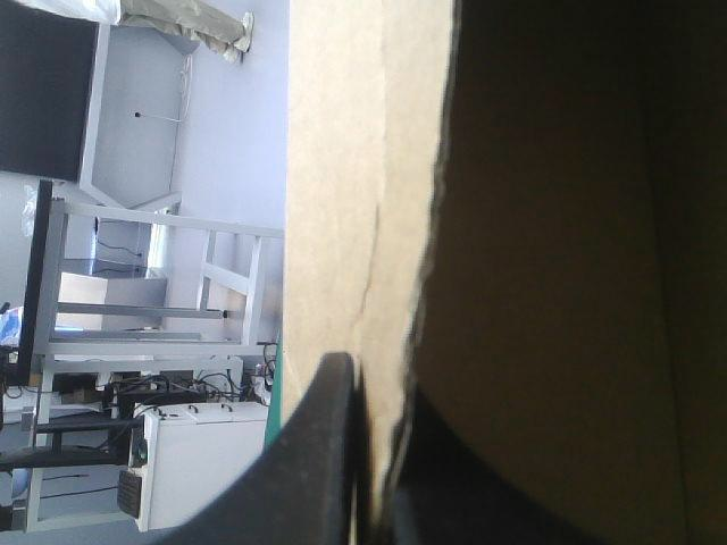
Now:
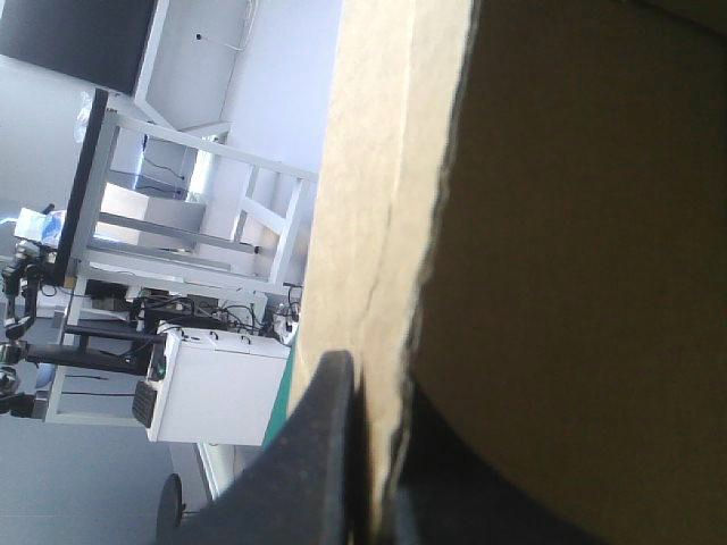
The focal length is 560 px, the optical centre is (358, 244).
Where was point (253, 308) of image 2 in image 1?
[230, 373]
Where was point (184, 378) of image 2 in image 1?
[168, 459]
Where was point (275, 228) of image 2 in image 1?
[241, 289]
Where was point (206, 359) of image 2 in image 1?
[188, 435]
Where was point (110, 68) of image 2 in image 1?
[52, 158]
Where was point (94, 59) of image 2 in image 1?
[34, 151]
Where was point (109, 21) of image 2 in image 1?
[45, 112]
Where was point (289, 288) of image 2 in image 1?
[263, 347]
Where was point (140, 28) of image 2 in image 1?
[77, 115]
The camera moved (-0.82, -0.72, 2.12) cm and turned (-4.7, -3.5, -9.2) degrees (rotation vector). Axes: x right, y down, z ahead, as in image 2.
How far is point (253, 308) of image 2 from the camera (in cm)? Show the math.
Same point in image 1: (230, 373)
Lens distortion: small
Corrected for the turn = (230, 373) rotated by (4.7, 3.5, 9.2) degrees = (252, 306)
Parallax in y = 306 − 308 = -2 px, too small to triangulate
Depth ≈ 257.1 cm
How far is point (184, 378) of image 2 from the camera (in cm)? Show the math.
Same point in image 1: (168, 459)
Lens distortion: small
Corrected for the turn = (168, 459) rotated by (4.7, 3.5, 9.2) degrees = (183, 376)
Parallax in y = 376 − 378 = -2 px, too small to triangulate
Depth ≈ 194.8 cm
